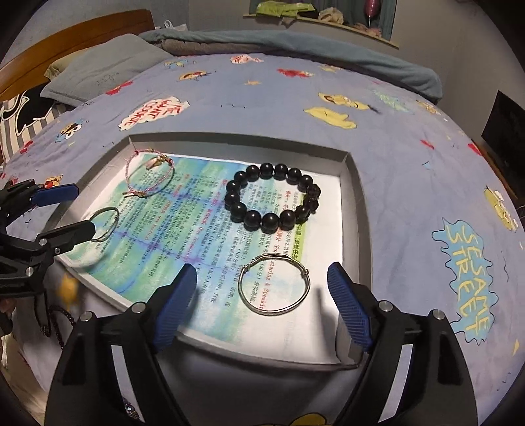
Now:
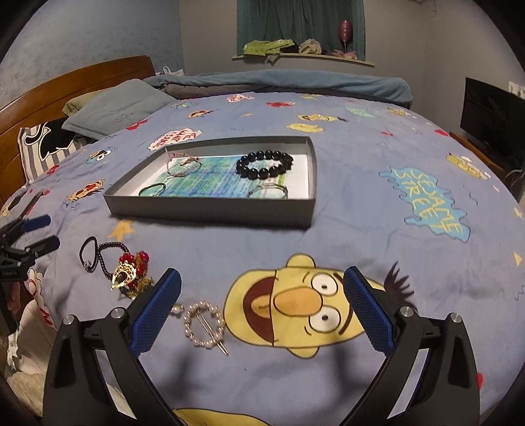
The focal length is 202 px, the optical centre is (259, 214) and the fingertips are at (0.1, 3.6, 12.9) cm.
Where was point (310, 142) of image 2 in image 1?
[351, 162]
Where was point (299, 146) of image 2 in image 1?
[330, 164]
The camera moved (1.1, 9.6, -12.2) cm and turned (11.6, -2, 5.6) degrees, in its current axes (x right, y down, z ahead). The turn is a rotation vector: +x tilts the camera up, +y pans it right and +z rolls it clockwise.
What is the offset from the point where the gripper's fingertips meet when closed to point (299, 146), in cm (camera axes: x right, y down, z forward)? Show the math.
Match in image 1: (330, 164)
Lens distortion: small
Corrected for the turn = (330, 164) rotated by (-11.6, 2, -5.6) degrees = (332, 199)
Disparity in y = 199 - 146 = 53 px
Pixels from centre = 199 - 214 = -15 px
Depth = (focal length * move down - pixels from centre * move ahead) / disparity = (202 * 9.6 - (-15) * (-12.2)) / 53 = (1939.2 - 183) / 53 = 1756.2 / 53 = 33.1 cm
Right of the camera: about 6.9 cm
Down from the camera: about -11.8 cm
From the fingertips = (right, down, depth) - fingertips = (6.9, -11.8, 33.1) - (0.1, 3.6, 12.9) = (6.8, -15.4, 20.2) cm
Between the fingers? no
